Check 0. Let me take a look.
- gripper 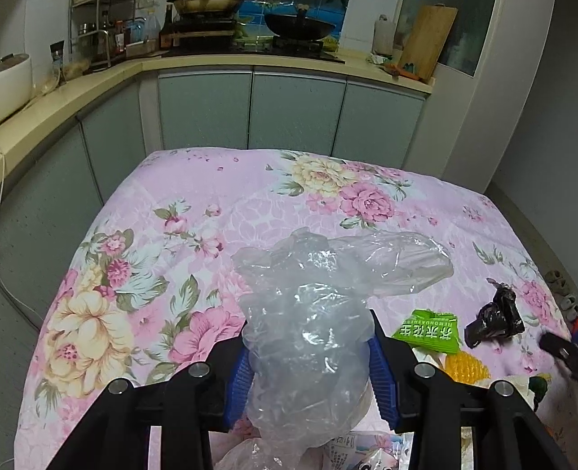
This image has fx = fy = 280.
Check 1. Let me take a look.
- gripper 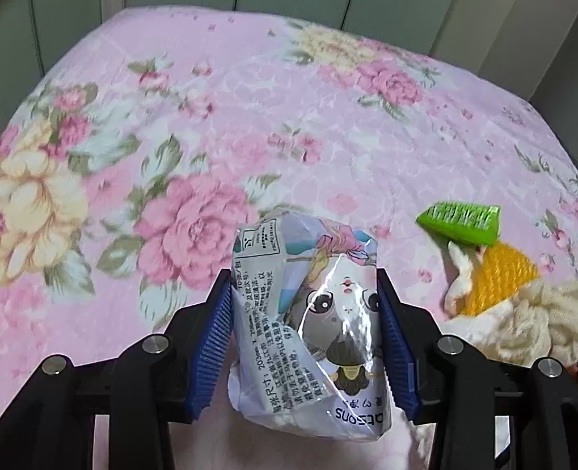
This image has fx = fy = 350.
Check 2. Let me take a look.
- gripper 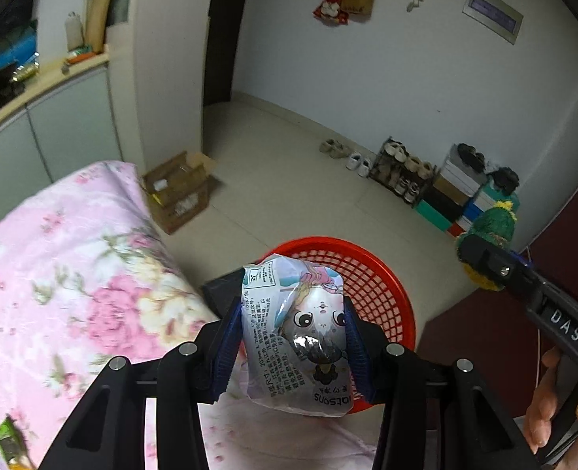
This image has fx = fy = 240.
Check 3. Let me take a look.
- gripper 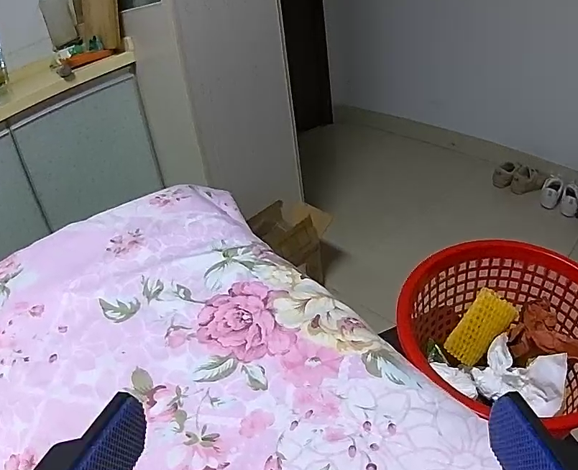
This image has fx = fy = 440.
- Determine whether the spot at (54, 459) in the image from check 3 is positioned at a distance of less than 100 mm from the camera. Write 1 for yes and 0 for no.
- 1
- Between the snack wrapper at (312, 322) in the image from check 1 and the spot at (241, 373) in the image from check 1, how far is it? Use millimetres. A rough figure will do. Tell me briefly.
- I get 27 mm.
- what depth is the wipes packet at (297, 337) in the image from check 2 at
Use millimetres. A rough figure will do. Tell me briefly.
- Close to 94 mm.
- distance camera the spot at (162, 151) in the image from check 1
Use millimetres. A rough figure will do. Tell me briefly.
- Depth: 229 mm.
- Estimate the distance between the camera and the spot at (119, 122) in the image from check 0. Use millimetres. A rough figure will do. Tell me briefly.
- Depth: 734 mm.
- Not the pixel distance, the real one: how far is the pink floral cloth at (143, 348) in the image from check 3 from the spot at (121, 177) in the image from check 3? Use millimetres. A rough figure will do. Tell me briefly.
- About 1038 mm apart.
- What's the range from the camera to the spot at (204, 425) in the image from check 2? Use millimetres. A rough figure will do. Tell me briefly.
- About 137 mm.
